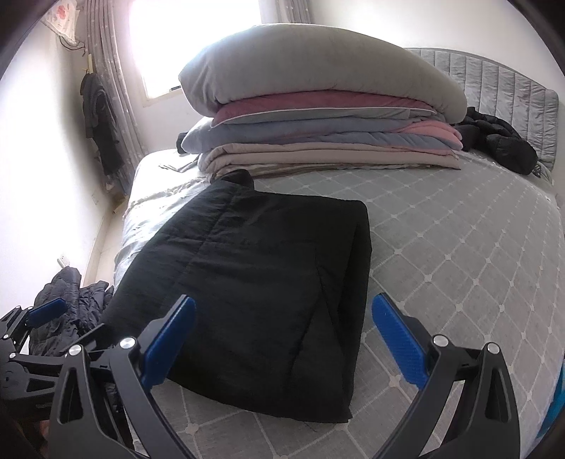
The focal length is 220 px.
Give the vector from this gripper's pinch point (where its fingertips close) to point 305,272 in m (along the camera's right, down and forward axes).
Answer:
(0.021, 0.001, 0.098)

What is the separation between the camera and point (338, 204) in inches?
13.03

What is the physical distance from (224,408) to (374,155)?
27.35 inches

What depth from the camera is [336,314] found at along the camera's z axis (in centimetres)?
18.8

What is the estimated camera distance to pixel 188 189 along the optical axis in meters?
0.624

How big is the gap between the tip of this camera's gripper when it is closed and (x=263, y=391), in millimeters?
82

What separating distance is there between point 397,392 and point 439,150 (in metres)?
0.760

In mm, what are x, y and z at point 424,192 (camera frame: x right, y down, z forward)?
(368, -116, 480)

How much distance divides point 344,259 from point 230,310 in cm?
13.6

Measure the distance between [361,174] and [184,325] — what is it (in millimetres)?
602

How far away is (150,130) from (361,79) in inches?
73.49

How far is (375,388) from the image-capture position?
0.607ft

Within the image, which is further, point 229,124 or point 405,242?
point 229,124

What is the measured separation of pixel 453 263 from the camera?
0.291m

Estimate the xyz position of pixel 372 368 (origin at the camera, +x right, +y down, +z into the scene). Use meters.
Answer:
(0.102, 0.154, 0.205)

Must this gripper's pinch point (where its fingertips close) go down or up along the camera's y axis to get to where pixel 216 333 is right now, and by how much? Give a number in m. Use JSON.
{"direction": "down", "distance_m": 0.048}

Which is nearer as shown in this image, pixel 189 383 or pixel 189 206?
pixel 189 383

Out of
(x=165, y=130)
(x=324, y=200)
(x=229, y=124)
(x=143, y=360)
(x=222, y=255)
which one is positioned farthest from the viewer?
(x=165, y=130)

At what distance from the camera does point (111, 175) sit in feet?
4.353

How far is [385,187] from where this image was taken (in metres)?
0.516

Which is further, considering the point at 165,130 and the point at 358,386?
the point at 165,130

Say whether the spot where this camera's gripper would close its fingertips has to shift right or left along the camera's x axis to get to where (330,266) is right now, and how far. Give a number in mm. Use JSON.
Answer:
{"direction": "right", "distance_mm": 49}

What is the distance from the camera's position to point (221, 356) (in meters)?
0.153

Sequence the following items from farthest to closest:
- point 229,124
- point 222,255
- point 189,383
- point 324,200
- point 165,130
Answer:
point 165,130, point 229,124, point 324,200, point 222,255, point 189,383

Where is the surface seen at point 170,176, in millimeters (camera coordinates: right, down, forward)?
(-441, -234, 731)

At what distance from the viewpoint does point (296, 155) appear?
1.952 feet

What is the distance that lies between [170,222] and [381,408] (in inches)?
15.13
